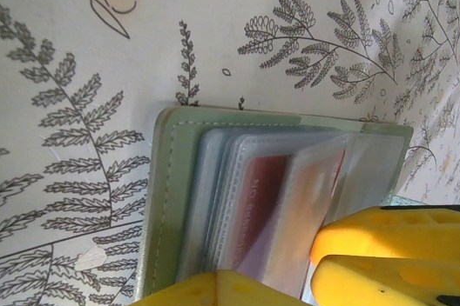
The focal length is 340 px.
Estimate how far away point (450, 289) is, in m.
0.09
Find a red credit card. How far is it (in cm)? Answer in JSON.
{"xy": [265, 172], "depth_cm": 9.4}
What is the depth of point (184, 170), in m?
0.08
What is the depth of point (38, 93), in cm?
6.1
